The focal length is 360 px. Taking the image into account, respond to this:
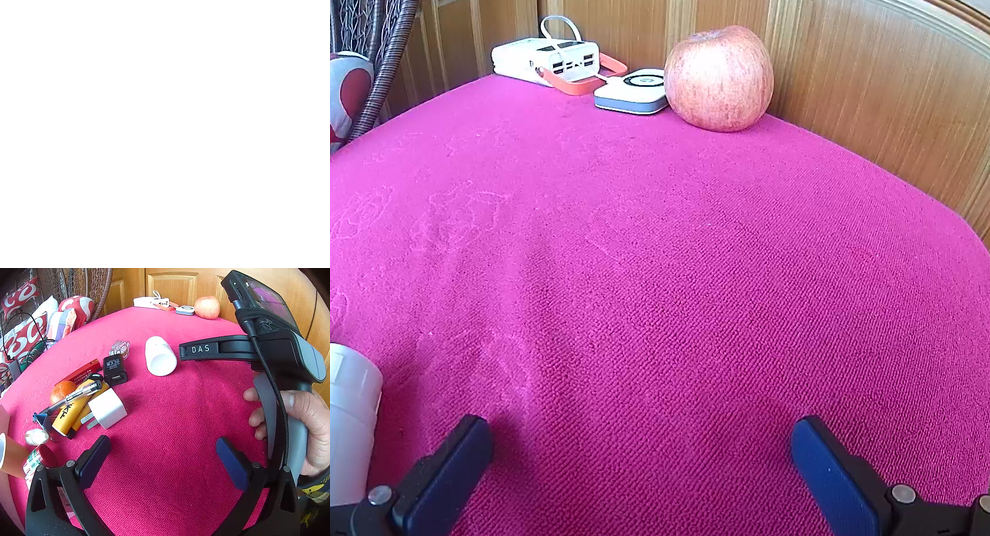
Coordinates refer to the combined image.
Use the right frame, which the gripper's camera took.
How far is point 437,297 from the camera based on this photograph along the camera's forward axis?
0.14 meters

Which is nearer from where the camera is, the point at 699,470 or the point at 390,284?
the point at 699,470

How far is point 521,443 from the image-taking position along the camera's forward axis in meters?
0.10

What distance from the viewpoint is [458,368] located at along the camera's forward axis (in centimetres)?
11.8

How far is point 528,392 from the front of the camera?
114 millimetres

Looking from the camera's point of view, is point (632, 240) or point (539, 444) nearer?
point (539, 444)

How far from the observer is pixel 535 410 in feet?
0.36

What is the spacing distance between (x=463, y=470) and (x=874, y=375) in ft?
0.50

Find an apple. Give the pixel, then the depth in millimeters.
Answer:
(717, 78), 216 millimeters

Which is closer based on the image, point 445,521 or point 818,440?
point 445,521

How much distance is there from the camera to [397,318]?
13.2 cm

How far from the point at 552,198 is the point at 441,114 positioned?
0.767 ft

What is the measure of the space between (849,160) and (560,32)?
15.59 inches

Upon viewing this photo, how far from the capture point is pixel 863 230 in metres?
0.19

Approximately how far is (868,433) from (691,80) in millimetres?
230

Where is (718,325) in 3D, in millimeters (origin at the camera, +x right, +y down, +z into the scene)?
(23, 23, 138)

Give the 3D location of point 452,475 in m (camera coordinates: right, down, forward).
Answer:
(-0.054, 0.052, 0.069)

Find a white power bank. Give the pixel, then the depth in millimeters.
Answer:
(549,59), 311 millimeters

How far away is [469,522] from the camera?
3.12 inches
